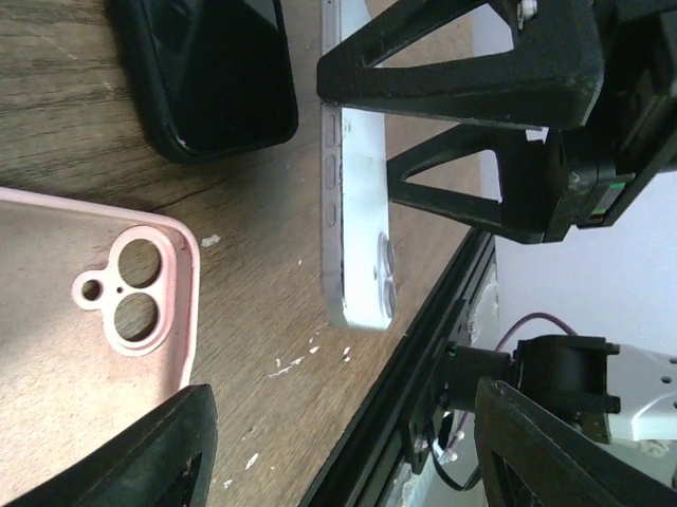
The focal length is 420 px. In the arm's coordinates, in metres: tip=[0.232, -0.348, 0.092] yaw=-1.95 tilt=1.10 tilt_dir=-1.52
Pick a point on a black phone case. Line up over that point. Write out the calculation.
Black phone case: at (134, 48)
Where the gripper would land: (133, 360)
Gap right in the picture ≈ 0.000 m
Gap up in the picture ≈ 0.098 m
Picture right, in the arm's axes = (cos(yaw), sin(yaw)) = (cos(-1.95), sin(-1.95)) = (-0.370, -0.929)
Picture up, in the arm's axes = (-sin(yaw), cos(yaw)) = (0.929, -0.370)
Move = gap right × picture right + gap up × picture up = 0.000 × (-0.370, -0.929) + 0.098 × (0.929, -0.370) = (0.091, -0.036) m
New position = tip + move = (0.232, -0.348) + (0.091, -0.036) = (0.323, -0.384) m
Distance to move = √(0.091² + (-0.036)²) = 0.098 m
Lined up to begin with (within 0.02 m)? 0.098 ≥ 0.02, so no
